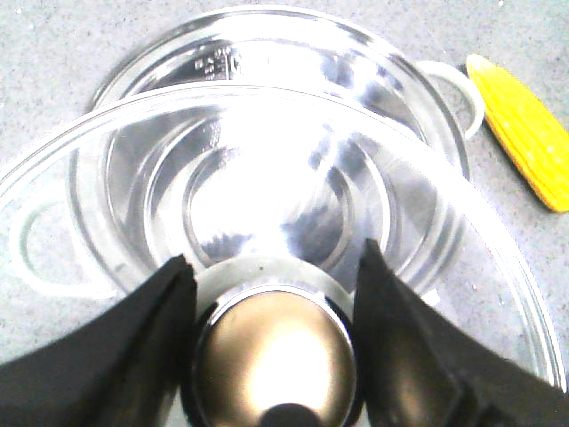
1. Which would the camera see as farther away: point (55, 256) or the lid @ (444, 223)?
point (55, 256)
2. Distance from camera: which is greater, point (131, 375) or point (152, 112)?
point (152, 112)
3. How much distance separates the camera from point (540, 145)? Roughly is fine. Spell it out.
three hundred ninety-eight millimetres
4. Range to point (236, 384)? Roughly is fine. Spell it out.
ninety-four millimetres
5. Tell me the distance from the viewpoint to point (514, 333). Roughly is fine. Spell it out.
three hundred sixty-three millimetres
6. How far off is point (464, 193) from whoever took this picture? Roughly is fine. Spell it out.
one hundred sixty-two millimetres
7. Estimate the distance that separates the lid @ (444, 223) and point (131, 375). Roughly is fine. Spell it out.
two hundred twenty-six millimetres
